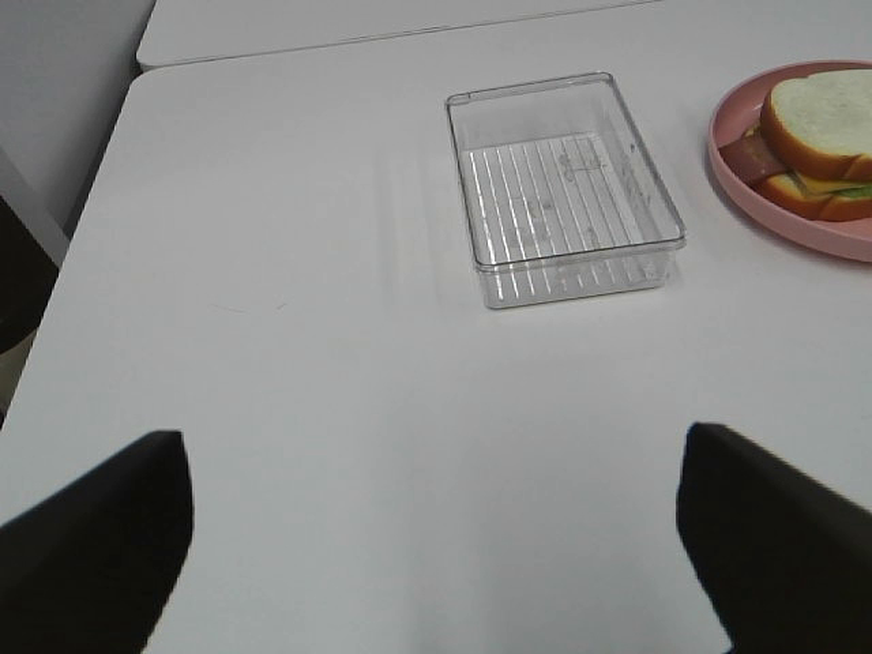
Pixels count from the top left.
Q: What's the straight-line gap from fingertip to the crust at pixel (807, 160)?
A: Distance is 17.1 in.
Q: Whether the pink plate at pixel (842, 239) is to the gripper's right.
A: yep
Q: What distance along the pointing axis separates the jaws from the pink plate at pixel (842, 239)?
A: 12.1 in in the pointing direction.
